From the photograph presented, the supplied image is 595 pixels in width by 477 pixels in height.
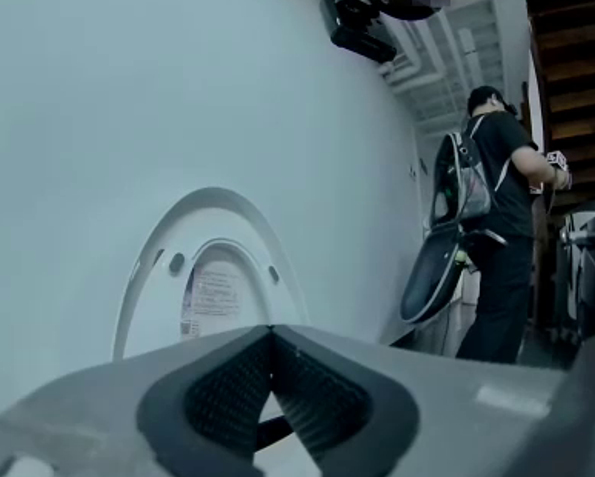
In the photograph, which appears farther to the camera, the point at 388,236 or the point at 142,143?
the point at 388,236

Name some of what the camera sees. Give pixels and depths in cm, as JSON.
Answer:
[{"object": "wall", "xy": [342, 254], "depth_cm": 100.9}]

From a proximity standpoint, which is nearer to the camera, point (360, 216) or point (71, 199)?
point (71, 199)

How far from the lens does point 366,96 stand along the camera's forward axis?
1395 mm

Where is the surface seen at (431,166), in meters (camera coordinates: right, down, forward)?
(1.832, -0.912, 2.888)

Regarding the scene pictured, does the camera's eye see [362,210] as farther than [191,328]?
Yes

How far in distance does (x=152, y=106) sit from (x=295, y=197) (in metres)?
0.517

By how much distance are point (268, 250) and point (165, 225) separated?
260 millimetres

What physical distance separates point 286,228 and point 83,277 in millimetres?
561

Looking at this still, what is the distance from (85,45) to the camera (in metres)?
0.271

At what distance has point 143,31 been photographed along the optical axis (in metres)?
0.366

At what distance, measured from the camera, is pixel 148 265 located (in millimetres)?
328

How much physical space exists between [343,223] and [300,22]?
3.421 ft

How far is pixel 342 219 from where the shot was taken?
101.6cm

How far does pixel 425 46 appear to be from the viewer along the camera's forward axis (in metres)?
1.397

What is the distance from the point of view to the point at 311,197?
85.0cm

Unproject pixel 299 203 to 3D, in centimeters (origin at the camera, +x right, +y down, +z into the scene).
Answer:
(0.7, -11.8, 79.4)

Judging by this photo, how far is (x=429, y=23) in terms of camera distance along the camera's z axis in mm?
1215
